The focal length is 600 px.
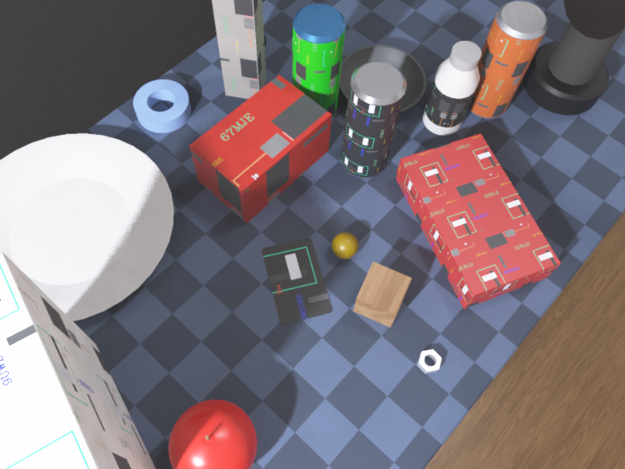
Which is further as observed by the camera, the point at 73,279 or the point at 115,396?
the point at 73,279

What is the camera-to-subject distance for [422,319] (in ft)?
1.965

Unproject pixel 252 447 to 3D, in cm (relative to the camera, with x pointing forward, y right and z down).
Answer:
(49.3, -5.0, 17.6)

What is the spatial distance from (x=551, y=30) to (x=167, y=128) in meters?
0.511

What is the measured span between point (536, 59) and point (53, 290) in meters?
0.598

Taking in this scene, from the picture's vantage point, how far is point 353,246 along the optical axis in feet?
1.989

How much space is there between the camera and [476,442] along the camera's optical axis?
56.26 inches

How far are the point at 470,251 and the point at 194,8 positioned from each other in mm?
623

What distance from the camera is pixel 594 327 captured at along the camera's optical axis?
1.570 m

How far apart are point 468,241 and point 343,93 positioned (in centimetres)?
23.0

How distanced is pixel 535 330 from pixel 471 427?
316mm

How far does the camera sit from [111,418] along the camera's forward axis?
452mm

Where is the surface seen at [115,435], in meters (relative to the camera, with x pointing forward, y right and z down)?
(0.428, -0.141, 0.144)

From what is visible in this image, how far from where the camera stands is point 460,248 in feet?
1.942

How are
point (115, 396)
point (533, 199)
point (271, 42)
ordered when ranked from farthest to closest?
point (271, 42) → point (533, 199) → point (115, 396)

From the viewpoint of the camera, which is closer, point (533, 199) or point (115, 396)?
point (115, 396)

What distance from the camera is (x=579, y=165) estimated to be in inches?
27.16

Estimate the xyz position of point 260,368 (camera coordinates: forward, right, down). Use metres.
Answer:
(0.571, -0.050, 0.128)

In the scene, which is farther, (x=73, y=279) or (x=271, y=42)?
(x=271, y=42)

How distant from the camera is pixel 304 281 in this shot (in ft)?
2.008

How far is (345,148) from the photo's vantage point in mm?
643

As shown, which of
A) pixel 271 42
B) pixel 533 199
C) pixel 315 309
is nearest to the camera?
pixel 315 309

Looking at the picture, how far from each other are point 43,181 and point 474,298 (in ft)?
1.540
